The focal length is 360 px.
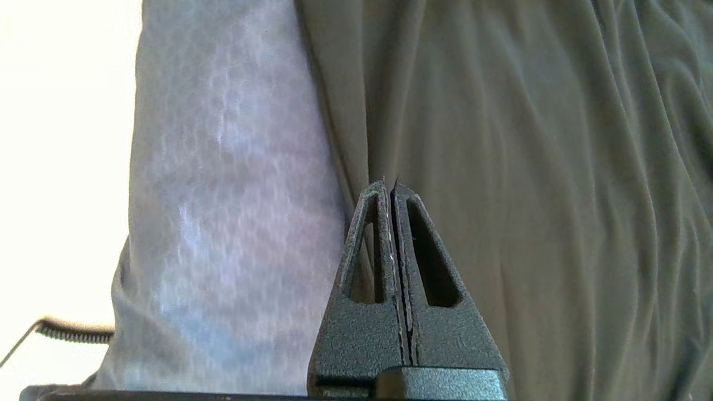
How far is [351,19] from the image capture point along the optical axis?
0.163 meters

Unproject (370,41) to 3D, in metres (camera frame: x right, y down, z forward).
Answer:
(0.008, -0.080, 0.176)

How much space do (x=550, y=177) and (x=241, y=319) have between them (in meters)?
0.185

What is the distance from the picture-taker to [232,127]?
0.150 meters

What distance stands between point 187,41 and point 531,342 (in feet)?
0.762

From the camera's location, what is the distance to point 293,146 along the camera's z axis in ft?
0.522

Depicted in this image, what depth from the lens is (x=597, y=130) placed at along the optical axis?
0.755 feet

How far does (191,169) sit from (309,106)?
5.7 centimetres

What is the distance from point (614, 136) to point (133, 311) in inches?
11.41

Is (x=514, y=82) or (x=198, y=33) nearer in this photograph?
(x=198, y=33)

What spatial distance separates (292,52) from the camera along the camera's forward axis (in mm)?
159

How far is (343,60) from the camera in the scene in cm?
16.2

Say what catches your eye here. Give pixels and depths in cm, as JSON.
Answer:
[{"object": "sheet", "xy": [223, 166], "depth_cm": 15.1}, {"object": "garment", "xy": [529, 166], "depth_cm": 20.8}]

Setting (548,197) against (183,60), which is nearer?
(183,60)

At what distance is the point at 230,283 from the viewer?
15.4cm

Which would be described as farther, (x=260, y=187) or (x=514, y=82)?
(x=514, y=82)

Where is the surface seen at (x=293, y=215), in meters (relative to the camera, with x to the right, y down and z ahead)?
(-0.027, 0.004, 0.158)

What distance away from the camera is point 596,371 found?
0.220m
